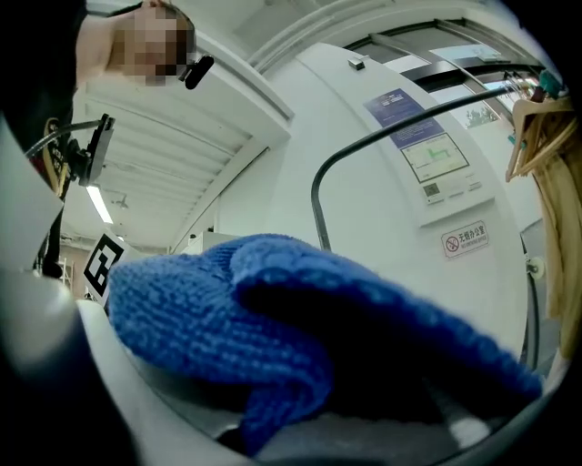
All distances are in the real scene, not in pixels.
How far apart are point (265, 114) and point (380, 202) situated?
3.310ft

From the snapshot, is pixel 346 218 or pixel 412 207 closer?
pixel 412 207

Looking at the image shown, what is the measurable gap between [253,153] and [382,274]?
1475 millimetres

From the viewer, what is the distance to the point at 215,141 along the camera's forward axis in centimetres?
119.7

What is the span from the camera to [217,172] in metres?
1.61

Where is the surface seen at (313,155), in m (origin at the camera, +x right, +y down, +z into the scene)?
(0.158, -0.538, 0.893)

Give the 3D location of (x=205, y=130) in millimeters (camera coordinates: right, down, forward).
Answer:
(-845, -991, 1041)

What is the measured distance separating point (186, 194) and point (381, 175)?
2462 millimetres

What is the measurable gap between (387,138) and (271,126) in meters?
0.86

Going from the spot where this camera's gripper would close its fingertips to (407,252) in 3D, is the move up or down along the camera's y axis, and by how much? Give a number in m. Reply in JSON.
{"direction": "down", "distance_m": 0.043}

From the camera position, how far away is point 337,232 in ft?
2.41

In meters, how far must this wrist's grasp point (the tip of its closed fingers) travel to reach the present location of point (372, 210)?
0.69

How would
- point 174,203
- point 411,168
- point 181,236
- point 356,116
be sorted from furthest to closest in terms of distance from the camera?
1. point 181,236
2. point 174,203
3. point 356,116
4. point 411,168

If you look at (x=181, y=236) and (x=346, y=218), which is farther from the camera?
(x=181, y=236)

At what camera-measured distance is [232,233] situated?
1.40m

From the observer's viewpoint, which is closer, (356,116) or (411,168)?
(411,168)

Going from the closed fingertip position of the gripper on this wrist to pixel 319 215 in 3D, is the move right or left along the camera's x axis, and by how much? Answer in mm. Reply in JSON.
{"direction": "right", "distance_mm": 82}

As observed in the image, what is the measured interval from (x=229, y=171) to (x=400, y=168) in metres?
1.66

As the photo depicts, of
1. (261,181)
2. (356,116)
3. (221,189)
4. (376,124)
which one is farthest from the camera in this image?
(221,189)

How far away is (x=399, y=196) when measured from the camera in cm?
54.8

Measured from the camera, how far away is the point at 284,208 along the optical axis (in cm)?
98.3

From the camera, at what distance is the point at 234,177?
148.8 centimetres

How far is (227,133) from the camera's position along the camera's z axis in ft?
3.77

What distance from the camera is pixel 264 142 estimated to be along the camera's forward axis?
108.9 centimetres

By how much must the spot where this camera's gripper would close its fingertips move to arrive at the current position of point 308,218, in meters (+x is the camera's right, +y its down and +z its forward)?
(0.118, -0.130, 0.742)

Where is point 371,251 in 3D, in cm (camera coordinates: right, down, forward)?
(39.2, 10.0, 61.0)

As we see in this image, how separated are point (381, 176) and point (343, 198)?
239 mm
